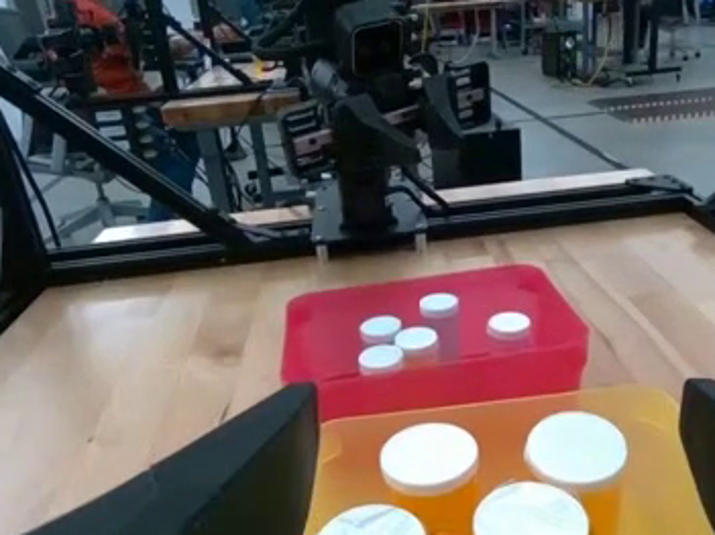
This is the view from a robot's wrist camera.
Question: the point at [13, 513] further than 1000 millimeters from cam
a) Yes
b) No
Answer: b

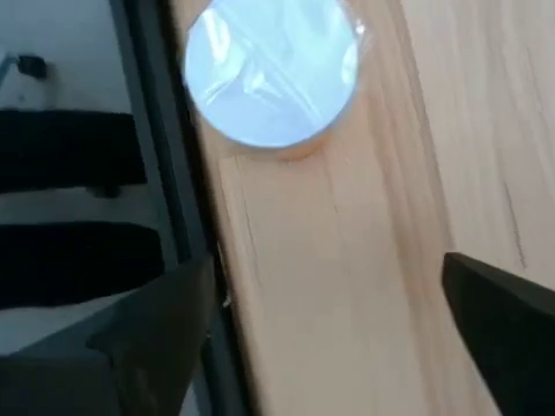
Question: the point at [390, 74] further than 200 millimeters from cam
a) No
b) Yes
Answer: a

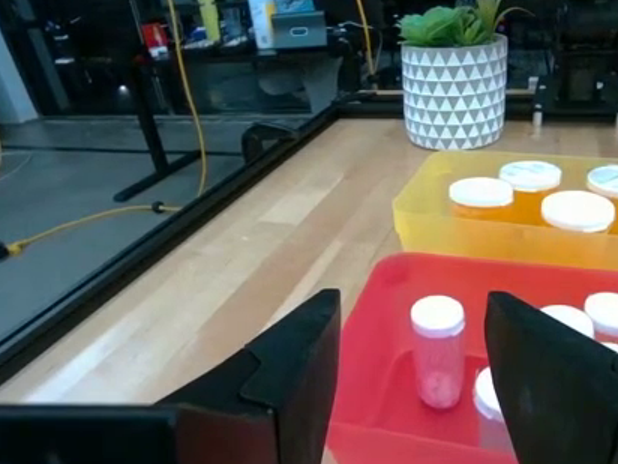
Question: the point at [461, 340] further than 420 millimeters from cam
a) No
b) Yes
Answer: a

